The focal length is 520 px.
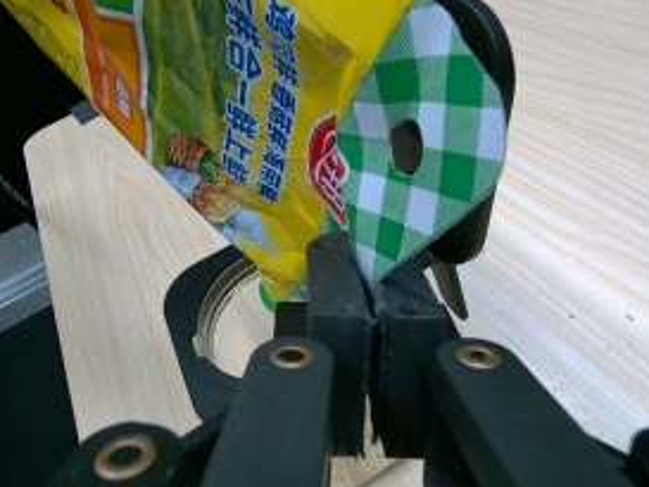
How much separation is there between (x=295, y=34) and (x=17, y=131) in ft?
3.793

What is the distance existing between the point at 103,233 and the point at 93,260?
25 millimetres

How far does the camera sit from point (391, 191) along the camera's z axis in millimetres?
86

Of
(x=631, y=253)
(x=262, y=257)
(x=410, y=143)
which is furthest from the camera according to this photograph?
(x=631, y=253)

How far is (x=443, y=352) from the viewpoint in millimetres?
74

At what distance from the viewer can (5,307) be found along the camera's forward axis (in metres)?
1.231

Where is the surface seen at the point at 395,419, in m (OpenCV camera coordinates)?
(0.011, 0.028, 0.082)

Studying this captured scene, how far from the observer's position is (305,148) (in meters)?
0.103

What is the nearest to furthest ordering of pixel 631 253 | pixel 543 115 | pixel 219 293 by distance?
pixel 219 293 → pixel 631 253 → pixel 543 115

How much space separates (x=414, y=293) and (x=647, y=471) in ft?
0.128

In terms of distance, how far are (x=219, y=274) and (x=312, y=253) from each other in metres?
0.092

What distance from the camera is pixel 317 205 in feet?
0.378

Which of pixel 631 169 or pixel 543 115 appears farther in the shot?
pixel 543 115

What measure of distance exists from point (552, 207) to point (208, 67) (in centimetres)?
21.6

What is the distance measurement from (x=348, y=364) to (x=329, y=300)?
11mm

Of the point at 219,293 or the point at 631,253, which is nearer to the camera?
the point at 219,293

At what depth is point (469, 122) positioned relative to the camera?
0.074 meters

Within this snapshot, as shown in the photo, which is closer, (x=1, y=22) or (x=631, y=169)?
(x=631, y=169)

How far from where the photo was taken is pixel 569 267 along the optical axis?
0.828 ft

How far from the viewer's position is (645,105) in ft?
1.040

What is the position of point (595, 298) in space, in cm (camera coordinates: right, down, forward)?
(12.3, 2.5, 23.8)

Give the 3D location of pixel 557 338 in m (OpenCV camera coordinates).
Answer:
(0.102, 0.042, 0.229)

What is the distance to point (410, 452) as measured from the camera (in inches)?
3.29
